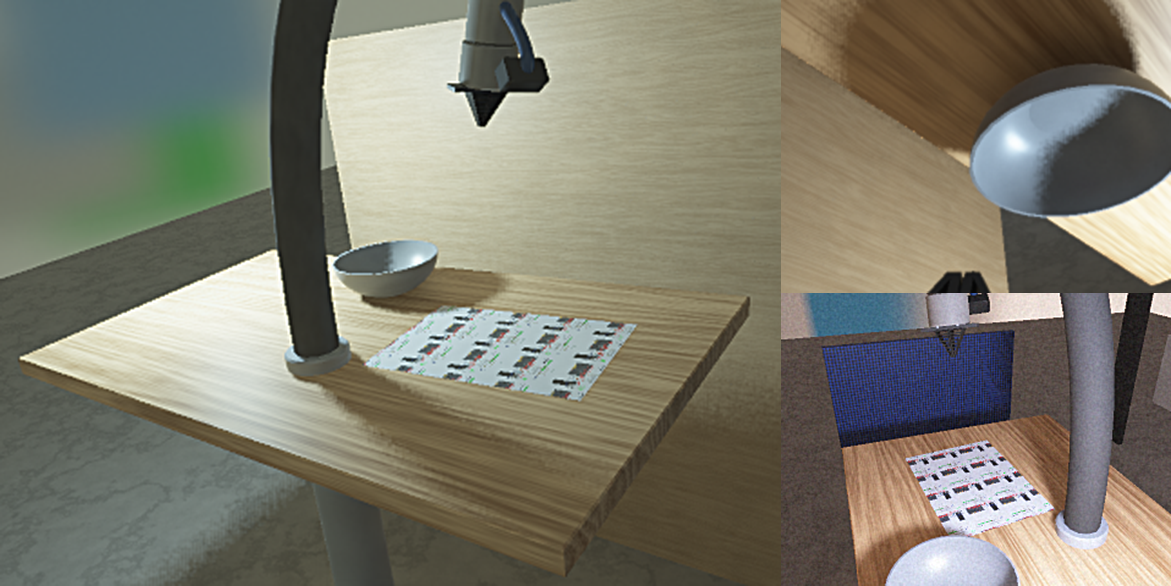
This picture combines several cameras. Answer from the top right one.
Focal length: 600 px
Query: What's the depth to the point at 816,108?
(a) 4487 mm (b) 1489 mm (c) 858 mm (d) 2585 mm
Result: c
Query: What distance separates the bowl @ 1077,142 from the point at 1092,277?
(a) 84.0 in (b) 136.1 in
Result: a
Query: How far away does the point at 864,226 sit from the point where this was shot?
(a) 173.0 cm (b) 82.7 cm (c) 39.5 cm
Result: b
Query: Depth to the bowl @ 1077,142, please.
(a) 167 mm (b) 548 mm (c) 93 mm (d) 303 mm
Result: b
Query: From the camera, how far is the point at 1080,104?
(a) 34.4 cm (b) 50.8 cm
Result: b
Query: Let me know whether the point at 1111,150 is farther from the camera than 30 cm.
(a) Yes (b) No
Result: a
